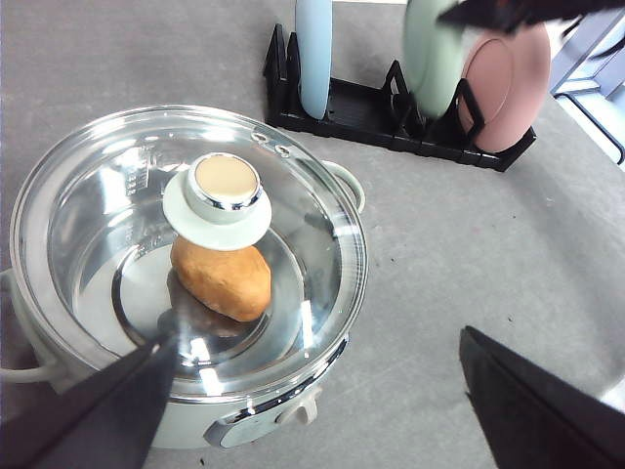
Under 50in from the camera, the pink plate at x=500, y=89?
yes
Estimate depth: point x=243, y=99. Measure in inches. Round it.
approximately 25in
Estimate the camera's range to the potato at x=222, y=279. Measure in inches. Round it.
approximately 14in
